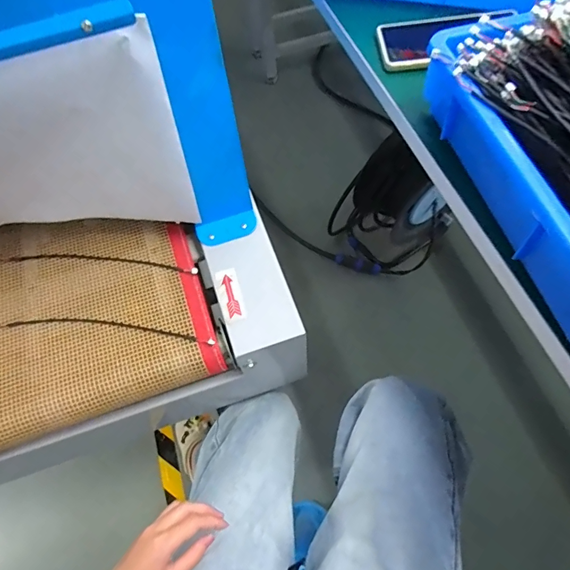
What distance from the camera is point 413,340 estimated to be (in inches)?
42.35

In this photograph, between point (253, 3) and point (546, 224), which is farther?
point (253, 3)

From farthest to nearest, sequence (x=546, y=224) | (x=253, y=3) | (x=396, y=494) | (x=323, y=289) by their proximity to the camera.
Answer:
(x=253, y=3), (x=323, y=289), (x=396, y=494), (x=546, y=224)

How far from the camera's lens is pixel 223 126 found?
422 mm

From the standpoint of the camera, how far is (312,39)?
58.60 inches

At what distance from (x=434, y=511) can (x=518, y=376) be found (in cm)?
58.6

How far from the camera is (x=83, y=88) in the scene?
13.57 inches

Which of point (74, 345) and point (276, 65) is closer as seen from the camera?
point (74, 345)

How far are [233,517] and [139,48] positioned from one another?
1.637 feet

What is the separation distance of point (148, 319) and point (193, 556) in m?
0.263

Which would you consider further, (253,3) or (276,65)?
(276,65)

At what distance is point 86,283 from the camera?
534 mm

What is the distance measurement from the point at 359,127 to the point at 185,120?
3.469ft

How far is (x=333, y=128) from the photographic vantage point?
53.81 inches

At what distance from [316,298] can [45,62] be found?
3.055 feet

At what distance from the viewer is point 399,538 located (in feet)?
1.421

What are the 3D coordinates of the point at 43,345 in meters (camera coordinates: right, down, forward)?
(-0.299, 0.074, 0.501)

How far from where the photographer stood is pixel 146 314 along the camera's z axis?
0.509 metres

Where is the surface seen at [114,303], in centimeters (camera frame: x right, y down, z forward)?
(-21.9, 2.4, 52.0)

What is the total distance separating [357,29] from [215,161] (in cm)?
27.4

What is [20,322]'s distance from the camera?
1.682 feet

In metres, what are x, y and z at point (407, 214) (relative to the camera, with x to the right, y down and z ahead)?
(0.297, -0.171, 1.000)

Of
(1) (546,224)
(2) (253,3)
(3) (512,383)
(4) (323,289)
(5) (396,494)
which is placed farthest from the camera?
(2) (253,3)
